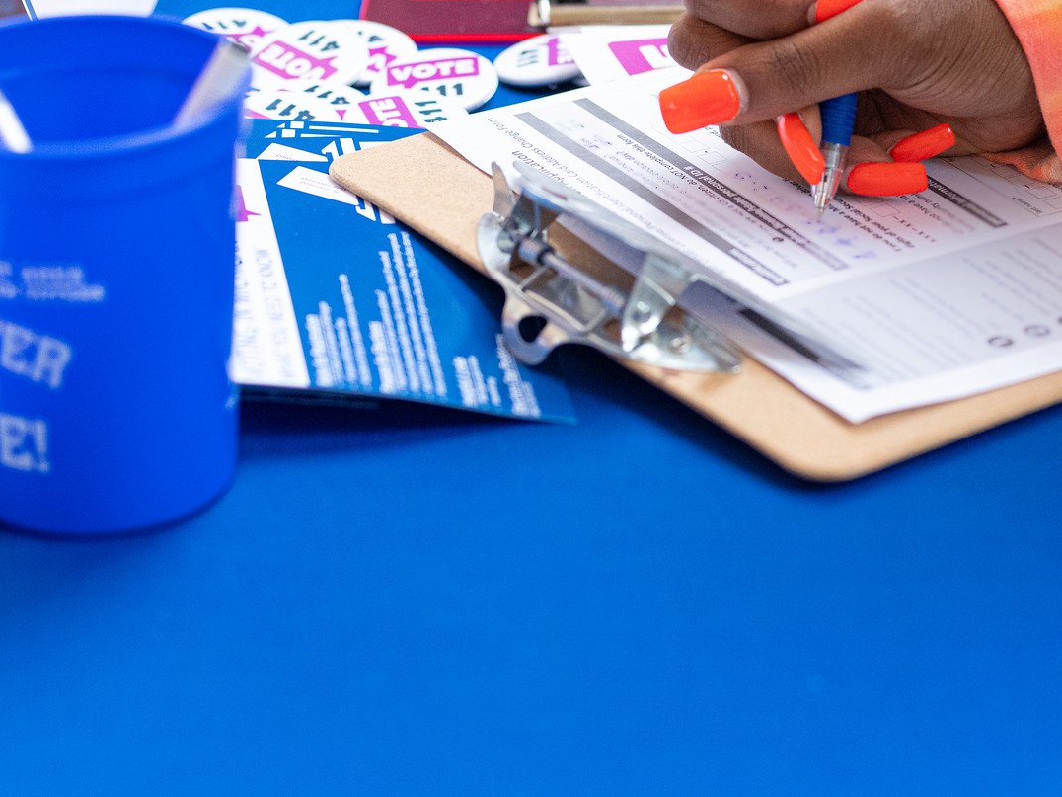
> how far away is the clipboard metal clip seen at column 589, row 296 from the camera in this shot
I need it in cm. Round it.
About 75 cm.
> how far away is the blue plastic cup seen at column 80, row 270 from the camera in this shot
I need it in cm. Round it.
About 63 cm.
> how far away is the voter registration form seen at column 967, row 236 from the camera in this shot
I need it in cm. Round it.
About 80 cm.
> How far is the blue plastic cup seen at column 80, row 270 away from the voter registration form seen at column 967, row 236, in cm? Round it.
Roughly 27 cm.
